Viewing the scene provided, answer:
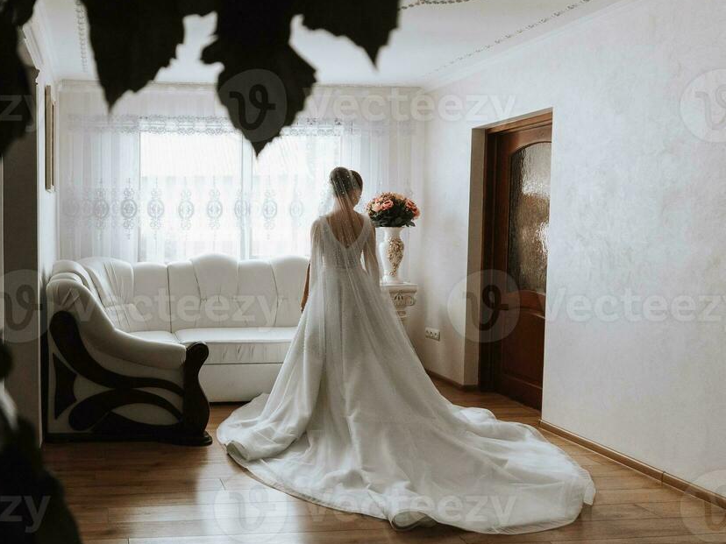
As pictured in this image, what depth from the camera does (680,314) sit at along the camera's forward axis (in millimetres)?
4439

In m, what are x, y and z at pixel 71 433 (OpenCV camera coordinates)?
(-1.69, 0.93, 5.12)

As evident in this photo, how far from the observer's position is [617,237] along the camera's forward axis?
4.97 meters

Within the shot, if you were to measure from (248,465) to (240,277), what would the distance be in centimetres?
293

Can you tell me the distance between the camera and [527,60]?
609 cm

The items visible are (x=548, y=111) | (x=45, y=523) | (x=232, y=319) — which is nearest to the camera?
(x=45, y=523)

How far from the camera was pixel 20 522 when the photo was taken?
414 millimetres

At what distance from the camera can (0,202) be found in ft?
13.8

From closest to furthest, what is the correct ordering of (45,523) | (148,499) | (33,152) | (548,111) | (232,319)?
(45,523), (148,499), (33,152), (548,111), (232,319)

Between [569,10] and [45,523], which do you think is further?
[569,10]

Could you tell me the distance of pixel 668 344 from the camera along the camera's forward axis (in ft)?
14.8

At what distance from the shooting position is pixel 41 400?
5.09 metres

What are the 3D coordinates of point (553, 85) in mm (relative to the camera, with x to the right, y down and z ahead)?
(1161, -1137, 5730)

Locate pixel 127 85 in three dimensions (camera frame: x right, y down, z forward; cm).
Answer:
(-12, -9, 45)

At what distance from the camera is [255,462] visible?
4660 mm

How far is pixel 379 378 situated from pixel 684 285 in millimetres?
1546

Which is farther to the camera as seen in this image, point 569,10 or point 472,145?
point 472,145

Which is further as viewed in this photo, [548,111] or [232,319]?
[232,319]

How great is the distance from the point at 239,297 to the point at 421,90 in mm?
2444

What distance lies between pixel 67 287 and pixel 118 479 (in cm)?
130

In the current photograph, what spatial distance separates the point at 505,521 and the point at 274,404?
1.82m

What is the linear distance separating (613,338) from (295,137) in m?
3.82

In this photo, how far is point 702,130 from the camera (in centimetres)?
430
